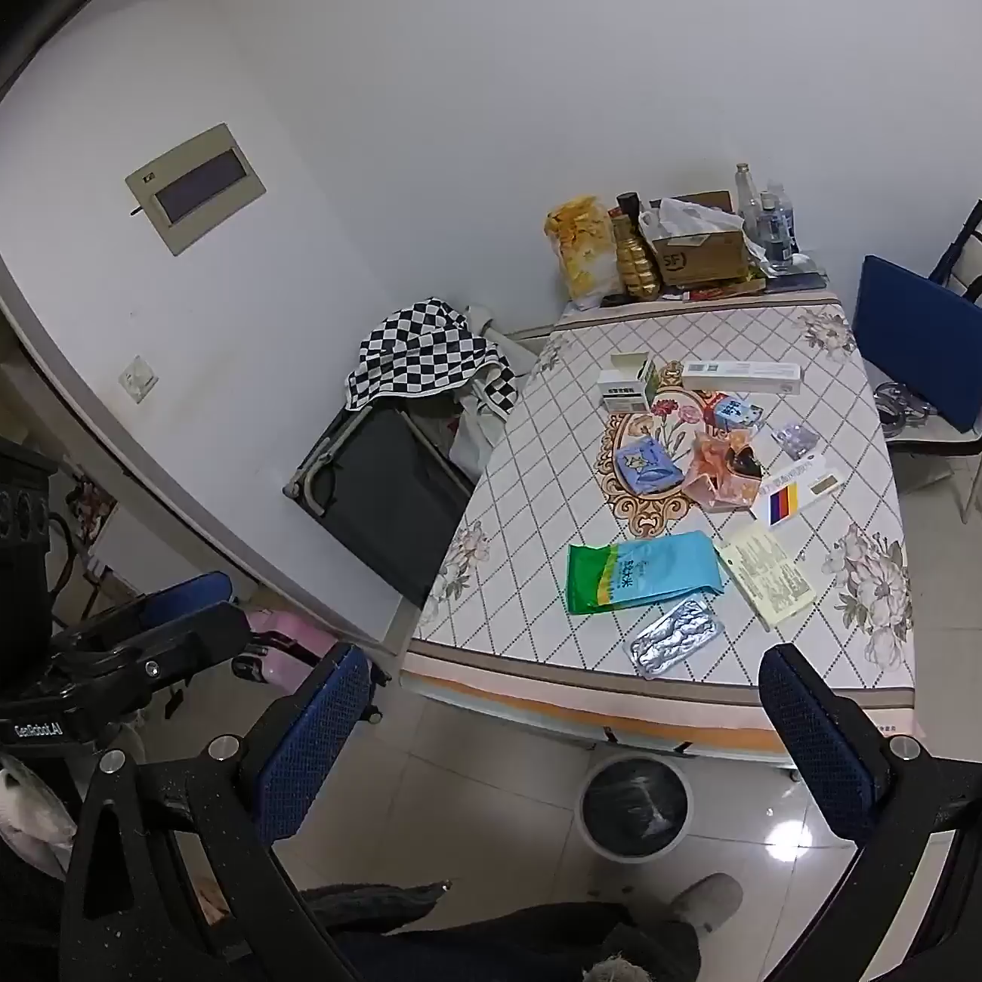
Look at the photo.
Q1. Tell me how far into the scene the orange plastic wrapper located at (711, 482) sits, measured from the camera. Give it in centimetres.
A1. 63.2 cm

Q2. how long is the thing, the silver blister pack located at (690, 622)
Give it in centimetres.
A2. 11.3 cm

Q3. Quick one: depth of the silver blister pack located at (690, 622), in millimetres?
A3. 531 mm

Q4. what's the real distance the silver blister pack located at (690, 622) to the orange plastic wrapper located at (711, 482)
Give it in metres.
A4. 0.208 m

